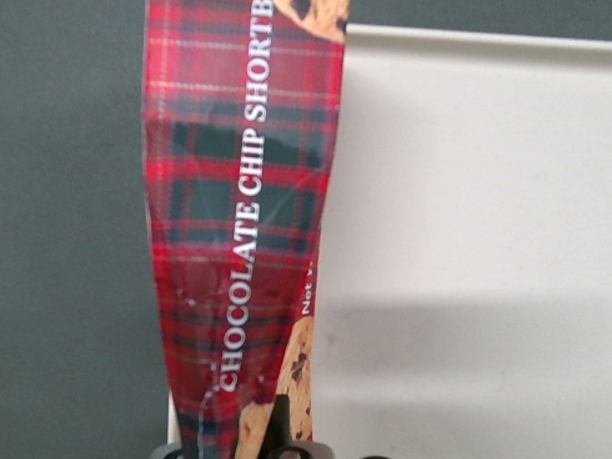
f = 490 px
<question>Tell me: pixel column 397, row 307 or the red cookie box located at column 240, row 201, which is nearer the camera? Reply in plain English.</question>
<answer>Looks like the red cookie box located at column 240, row 201.</answer>
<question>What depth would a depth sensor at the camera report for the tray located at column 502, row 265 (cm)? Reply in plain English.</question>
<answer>21.4 cm.</answer>
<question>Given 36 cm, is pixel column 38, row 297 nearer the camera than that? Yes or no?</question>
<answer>yes</answer>
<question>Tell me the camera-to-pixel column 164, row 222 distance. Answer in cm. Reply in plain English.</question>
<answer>8.2 cm from the camera.</answer>
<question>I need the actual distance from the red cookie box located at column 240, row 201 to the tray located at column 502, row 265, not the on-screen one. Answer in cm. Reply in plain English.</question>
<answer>About 16.4 cm.</answer>
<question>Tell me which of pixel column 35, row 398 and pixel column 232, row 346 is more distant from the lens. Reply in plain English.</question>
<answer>Pixel column 35, row 398, I'd say.</answer>
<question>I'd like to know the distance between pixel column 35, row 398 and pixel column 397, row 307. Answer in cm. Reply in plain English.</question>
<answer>It's about 17.2 cm.</answer>
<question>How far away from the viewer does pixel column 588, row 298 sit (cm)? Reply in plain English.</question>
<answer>That's 21.6 cm.</answer>
